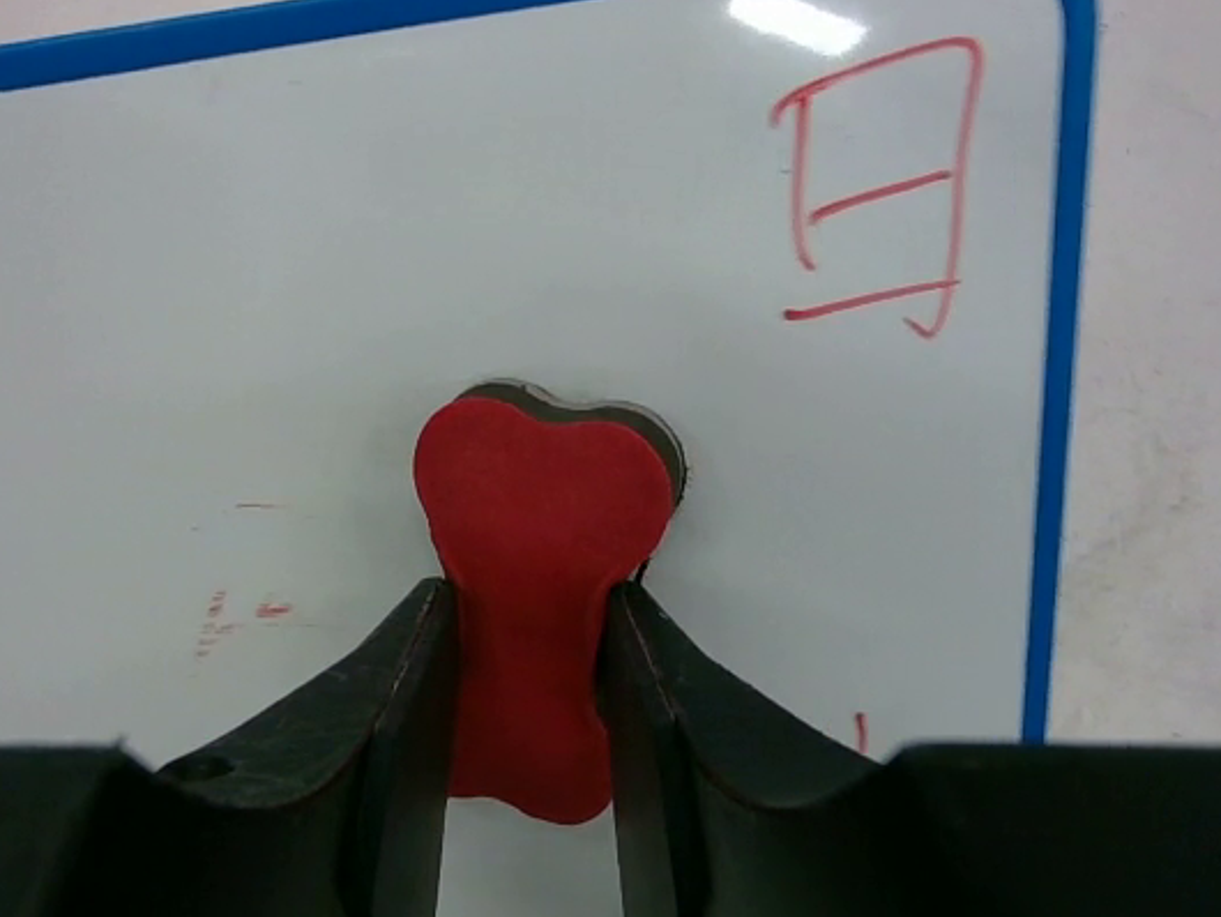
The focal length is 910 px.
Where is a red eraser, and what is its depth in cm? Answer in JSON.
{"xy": [549, 498], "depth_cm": 13.2}
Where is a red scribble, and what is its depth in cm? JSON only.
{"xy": [800, 97], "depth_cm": 13.8}
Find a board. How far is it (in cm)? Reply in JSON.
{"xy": [150, 286], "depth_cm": 13.8}
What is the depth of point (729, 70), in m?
0.136
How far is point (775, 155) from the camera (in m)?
0.141
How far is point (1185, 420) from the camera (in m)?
0.276
